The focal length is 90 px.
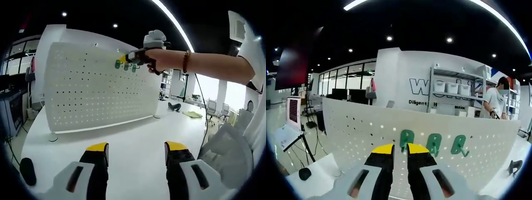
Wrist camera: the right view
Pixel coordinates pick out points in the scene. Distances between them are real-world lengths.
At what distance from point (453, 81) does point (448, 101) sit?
1.964ft

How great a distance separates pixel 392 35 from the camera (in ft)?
6.851

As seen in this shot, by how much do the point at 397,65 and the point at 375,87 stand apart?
0.921 metres

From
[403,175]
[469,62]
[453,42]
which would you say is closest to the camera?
[403,175]

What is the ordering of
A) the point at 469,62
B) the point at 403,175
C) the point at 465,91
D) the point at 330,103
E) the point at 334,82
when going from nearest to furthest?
the point at 403,175 < the point at 330,103 < the point at 465,91 < the point at 469,62 < the point at 334,82

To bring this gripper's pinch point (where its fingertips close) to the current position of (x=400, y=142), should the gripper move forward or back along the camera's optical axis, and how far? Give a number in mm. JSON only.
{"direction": "forward", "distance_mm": 30}

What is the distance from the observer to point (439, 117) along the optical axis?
5.30 inches

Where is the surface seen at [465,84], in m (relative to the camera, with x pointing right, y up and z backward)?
(2.005, 0.571, -2.111)

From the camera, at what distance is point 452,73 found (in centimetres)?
185.4

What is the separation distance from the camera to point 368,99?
99.16 inches

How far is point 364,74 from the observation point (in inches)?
136.43

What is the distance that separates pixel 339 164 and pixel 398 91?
2.456m

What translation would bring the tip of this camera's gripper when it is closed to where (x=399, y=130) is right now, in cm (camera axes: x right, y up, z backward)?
(-1.3, 0.5, -2.8)

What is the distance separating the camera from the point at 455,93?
173.5cm

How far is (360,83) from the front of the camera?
3.555 m

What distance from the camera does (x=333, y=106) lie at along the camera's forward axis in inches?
8.19

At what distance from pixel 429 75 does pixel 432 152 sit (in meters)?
2.525

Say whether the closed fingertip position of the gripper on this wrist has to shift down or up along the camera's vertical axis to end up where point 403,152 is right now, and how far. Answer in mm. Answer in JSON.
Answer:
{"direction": "down", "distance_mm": 44}

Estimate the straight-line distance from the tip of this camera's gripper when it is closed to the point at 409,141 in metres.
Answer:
0.030

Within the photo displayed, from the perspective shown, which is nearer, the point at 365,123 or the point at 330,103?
the point at 365,123

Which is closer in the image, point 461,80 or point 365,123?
point 365,123

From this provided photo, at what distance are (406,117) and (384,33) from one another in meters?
2.858

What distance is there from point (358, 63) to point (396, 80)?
245.9 centimetres

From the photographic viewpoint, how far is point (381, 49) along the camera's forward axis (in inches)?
96.89

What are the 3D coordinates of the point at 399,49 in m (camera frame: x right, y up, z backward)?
(-0.010, 1.741, -2.457)

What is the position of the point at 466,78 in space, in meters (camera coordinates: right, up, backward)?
(1.933, 0.731, -1.979)
